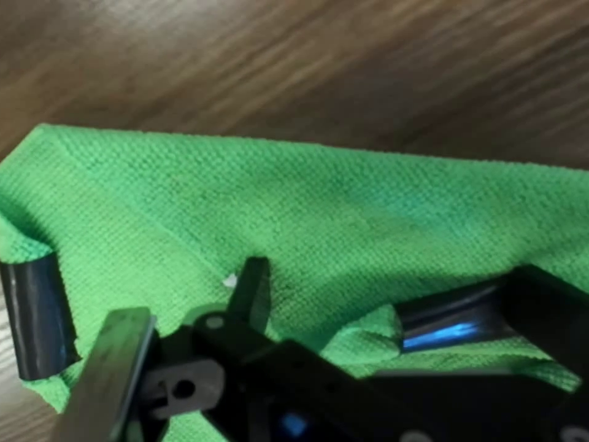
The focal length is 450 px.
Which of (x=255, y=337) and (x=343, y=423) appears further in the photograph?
(x=255, y=337)

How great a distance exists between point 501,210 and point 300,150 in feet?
0.21

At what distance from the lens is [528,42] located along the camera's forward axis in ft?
0.41

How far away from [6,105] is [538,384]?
0.554ft

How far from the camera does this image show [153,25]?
13.5 centimetres

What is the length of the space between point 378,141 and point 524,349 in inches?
3.43

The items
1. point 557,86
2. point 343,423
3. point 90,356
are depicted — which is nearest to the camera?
point 343,423

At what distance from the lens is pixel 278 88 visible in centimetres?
13.8

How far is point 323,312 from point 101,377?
0.253ft

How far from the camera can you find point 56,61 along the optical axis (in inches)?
5.60

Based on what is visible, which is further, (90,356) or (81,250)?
(81,250)

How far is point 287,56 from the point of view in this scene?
13.5 centimetres

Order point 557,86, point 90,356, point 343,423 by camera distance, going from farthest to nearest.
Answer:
point 557,86
point 90,356
point 343,423

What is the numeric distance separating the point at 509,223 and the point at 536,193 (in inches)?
0.47

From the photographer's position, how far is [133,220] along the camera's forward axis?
14.9 cm

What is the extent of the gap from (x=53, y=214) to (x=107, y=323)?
59 millimetres

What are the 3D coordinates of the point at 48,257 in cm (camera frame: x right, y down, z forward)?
(-8.2, 1.2, 15.5)

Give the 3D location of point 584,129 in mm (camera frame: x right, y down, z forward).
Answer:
(88, -28, 133)

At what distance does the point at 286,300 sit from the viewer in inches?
6.06

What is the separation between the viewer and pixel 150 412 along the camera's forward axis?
8.8cm

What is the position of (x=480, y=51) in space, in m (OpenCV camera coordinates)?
(0.054, -0.049, 0.128)

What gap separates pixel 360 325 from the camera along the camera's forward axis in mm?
147

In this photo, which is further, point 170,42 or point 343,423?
point 170,42
